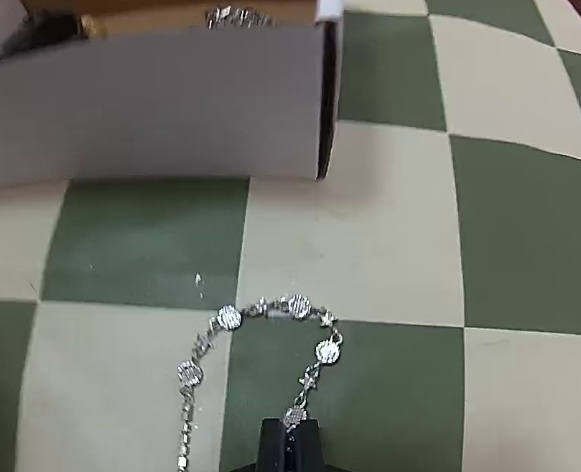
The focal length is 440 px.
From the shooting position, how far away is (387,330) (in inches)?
5.18

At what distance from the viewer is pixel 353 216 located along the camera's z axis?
5.85 inches

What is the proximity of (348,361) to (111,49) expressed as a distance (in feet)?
0.36

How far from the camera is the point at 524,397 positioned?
120 millimetres

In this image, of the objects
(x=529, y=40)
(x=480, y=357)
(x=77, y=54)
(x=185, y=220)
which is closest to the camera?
(x=77, y=54)

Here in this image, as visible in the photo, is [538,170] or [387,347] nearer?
[387,347]

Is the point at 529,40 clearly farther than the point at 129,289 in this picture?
Yes

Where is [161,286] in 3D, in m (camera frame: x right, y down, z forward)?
(-0.042, 0.016, 0.140)

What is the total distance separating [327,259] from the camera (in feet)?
0.47

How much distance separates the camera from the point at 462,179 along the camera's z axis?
155mm

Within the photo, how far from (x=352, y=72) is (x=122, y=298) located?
12.7 centimetres

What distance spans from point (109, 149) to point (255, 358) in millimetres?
85

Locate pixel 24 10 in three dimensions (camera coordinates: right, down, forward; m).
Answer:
(-0.144, -0.134, 0.192)

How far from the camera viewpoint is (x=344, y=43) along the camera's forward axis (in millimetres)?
187

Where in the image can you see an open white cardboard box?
(120, 118)

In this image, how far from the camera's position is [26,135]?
0.428 ft

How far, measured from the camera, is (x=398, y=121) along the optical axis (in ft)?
0.55

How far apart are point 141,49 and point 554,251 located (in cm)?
14.8
